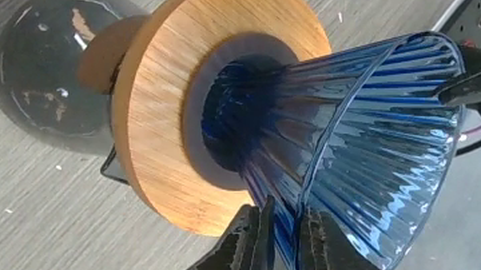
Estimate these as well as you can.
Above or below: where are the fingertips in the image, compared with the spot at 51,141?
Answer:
below
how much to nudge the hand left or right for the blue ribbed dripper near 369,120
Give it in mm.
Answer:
right by 30 mm
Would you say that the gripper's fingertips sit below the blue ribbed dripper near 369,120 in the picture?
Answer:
yes
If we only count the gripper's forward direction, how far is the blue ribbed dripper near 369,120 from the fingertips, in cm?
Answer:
5.2 cm
